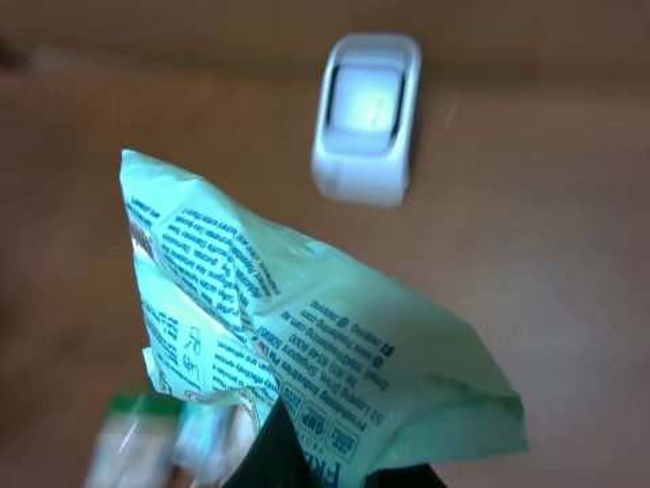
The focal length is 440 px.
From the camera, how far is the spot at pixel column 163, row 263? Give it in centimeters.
about 11 cm
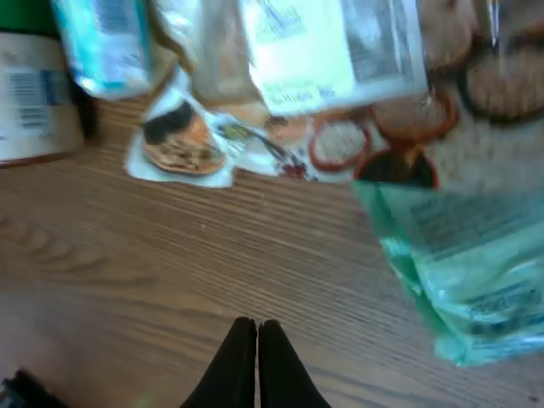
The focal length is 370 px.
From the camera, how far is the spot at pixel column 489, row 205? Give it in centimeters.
about 9 cm
